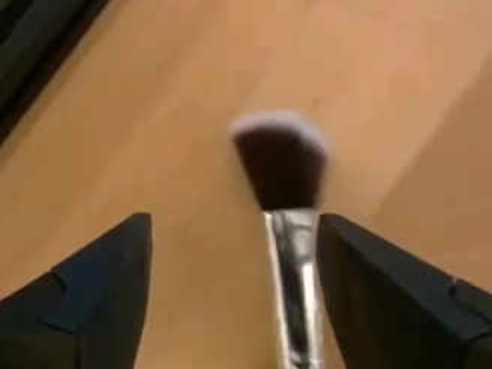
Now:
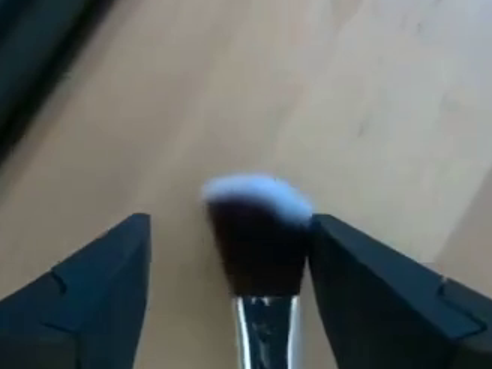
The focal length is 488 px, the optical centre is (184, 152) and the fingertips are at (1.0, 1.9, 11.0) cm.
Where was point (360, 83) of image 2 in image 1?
[326, 57]
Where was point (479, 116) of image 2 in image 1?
[430, 88]
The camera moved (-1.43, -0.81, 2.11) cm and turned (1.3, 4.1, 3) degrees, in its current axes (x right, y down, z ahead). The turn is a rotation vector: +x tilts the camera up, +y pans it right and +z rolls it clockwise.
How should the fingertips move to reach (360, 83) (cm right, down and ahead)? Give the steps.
Match in image 1: (326, 57)
Lens distortion: small
Corrected for the turn = (326, 57) rotated by (-1.3, -4.1, -3) degrees = (284, 64)
Parallax in x = 284 − 360 = -76 px
Pixels from centre = 284 − 184 = 100 px
Depth = (focal length × move right − pixels from centre × move ahead) / parallax = (488 × (-1.43) − 100 × 2.11) / (-76) = (-697.84 − 211) / (-76) = -908.84 / (-76) = 12.0 cm
Right of the camera = (x − centre x) × depth / focal length = (360 − 184) × 12.0 / 488 = 4.3 cm
Down from the camera = (y − centre y) × depth / focal length = (83 − 152) × 12.0 / 488 = -1.7 cm
Offset = (right, down, depth) − fingertips = (4.3, -1.7, 12.0) − (1.0, 1.9, 11.0) = (3.3, -3.6, 1.0) cm
Between the fingers? no
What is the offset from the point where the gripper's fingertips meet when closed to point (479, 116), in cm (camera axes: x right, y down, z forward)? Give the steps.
Match in image 1: (430, 88)
Lens distortion: small
Corrected for the turn = (430, 88) rotated by (-1.3, -4.1, -3) degrees = (384, 90)
Parallax in x = 384 − 479 = -95 px
Pixels from centre = 384 − 184 = 200 px
Depth = (focal length × move right − pixels from centre × move ahead) / parallax = (488 × (-1.43) − 200 × 2.11) / (-95) = (-697.84 − 422) / (-95) = -1119.84 / (-95) = 11.8 cm
Right of the camera = (x − centre x) × depth / focal length = (479 − 184) × 11.8 / 488 = 7.1 cm
Down from the camera = (y − centre y) × depth / focal length = (116 − 152) × 11.8 / 488 = -0.9 cm
Offset = (right, down, depth) − fingertips = (7.1, -0.9, 11.8) − (1.0, 1.9, 11.0) = (6.1, -2.8, 0.8) cm
Between the fingers? no
